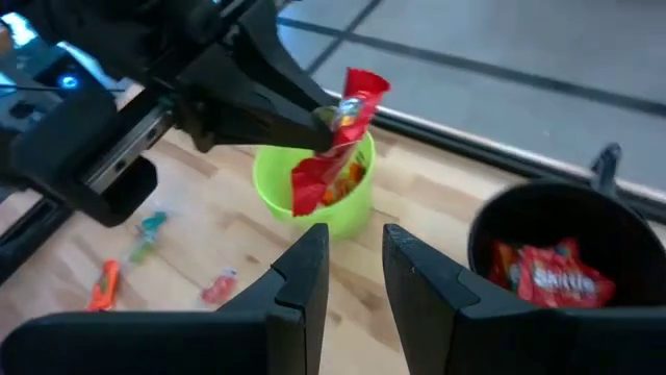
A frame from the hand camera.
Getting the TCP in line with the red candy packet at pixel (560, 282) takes 20.7 centimetres to the right and 14.3 centimetres down.
